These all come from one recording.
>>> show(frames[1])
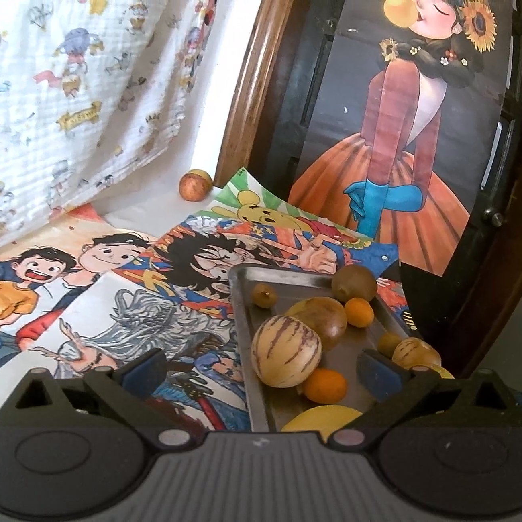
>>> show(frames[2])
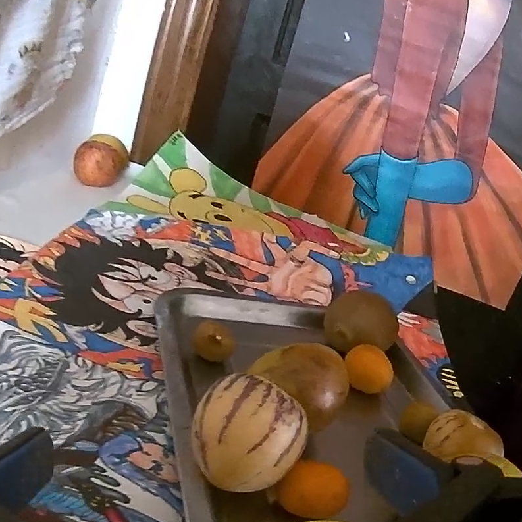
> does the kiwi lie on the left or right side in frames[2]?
right
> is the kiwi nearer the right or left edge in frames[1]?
right
